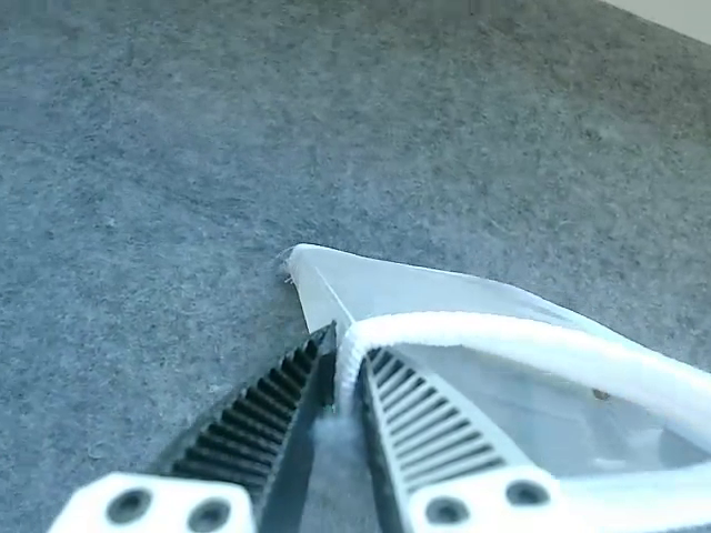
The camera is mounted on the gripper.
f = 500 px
### Checking: how far is the point at column 189, row 418 from the point at column 420, row 379? Give it in centimeters.
It comes to 20.6cm.

### In this picture, how far from the camera is the point at column 420, row 379? Give it in centimeters.
Roughly 11.0cm from the viewpoint.

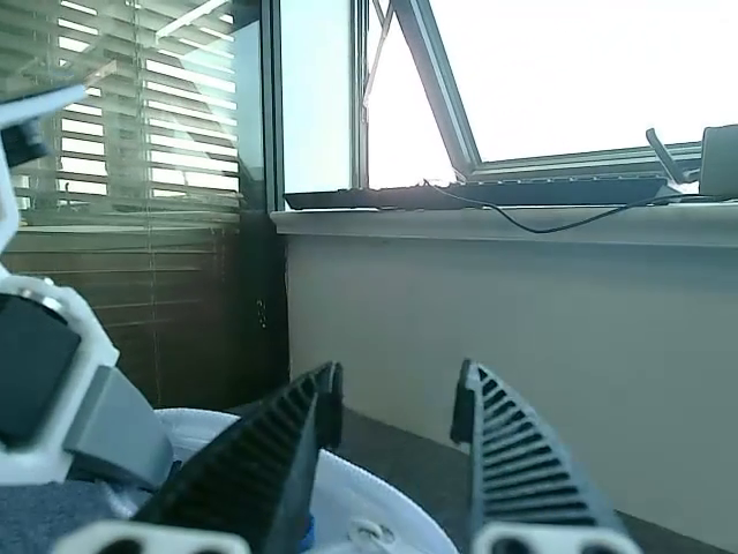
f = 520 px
### Checking: how far is the point at column 221, row 97 from the point at column 536, row 327? Give it in centimeters.
It comes to 53.7cm.

### In this picture, how far from the camera is the point at column 53, row 178? Give it in centimeters.
Roughly 61.4cm from the viewpoint.

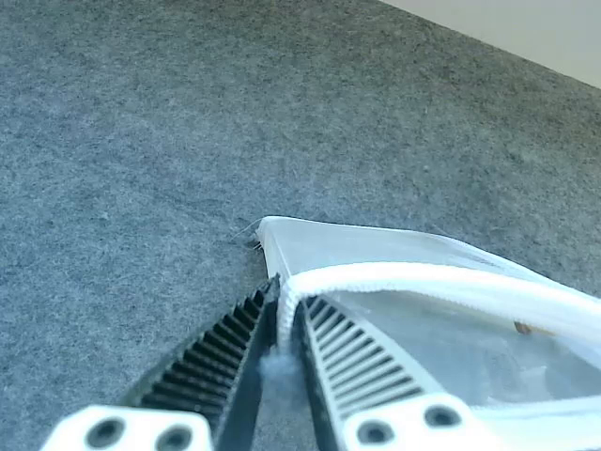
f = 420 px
### Checking: how far is the point at column 564, row 107 from the point at column 244, row 145? Give it in centimeters.
It comes to 30.2cm.

### In this picture, how far from the camera is the point at column 244, row 145? Give it in centimeters.
Roughly 32.9cm from the viewpoint.

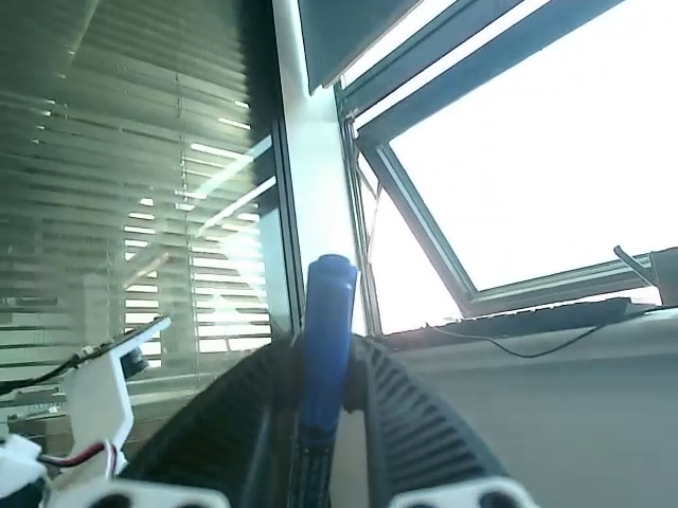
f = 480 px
### Checking: how far is the point at column 552, row 461 from the point at column 273, row 37? Give it in centimeters.
It comes to 81.4cm.

### In this picture, how far from the camera is the point at column 552, row 461? Give it in centimeters.
Roughly 50.9cm from the viewpoint.

